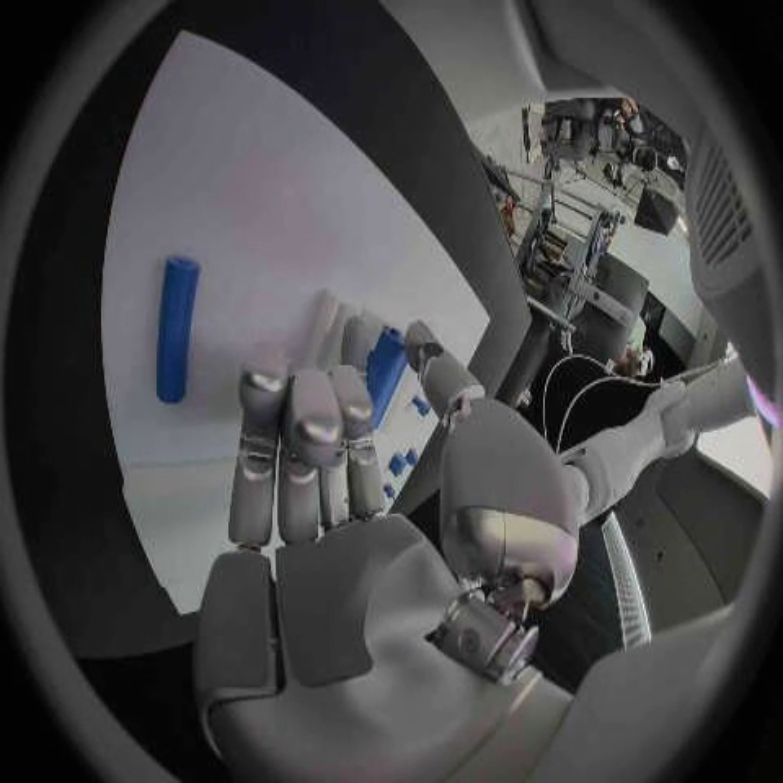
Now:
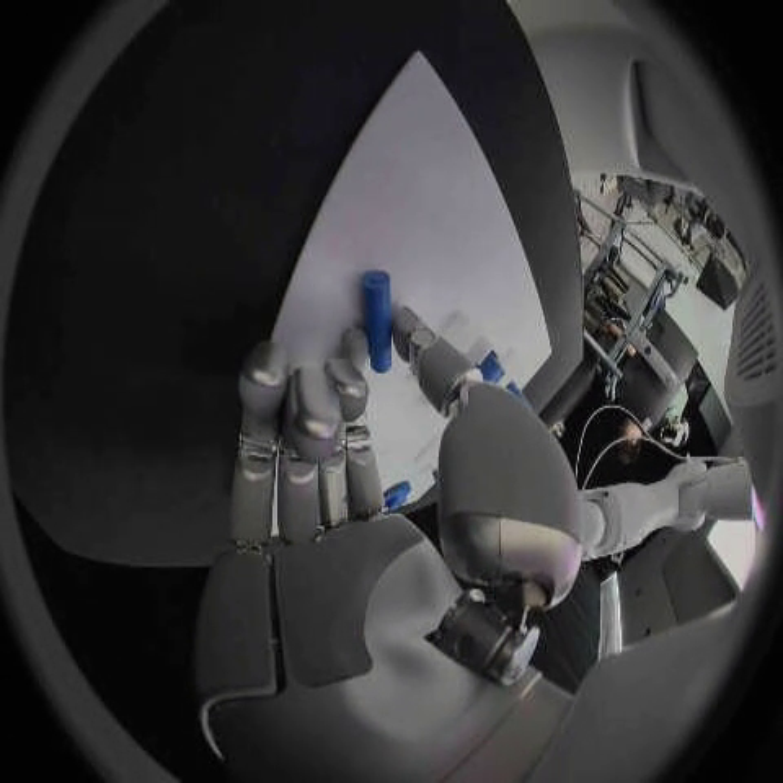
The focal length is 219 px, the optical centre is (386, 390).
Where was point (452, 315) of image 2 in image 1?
[317, 303]
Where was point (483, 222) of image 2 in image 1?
[321, 173]
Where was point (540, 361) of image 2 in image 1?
[480, 334]
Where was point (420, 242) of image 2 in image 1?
[231, 226]
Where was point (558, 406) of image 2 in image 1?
[519, 374]
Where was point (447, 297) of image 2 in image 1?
[300, 282]
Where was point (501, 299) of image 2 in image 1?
[388, 265]
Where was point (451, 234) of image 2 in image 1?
[273, 201]
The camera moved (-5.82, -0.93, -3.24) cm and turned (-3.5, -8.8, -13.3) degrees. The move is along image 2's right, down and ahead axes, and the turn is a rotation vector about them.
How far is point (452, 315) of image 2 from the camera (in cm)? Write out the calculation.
Same point in image 1: (317, 303)
Lens distortion: too large to triangulate
Depth ~ 15.1 cm
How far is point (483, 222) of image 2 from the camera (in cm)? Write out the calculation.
Same point in image 1: (321, 173)
Lens distortion: too large to triangulate
Depth ~ 11.2 cm
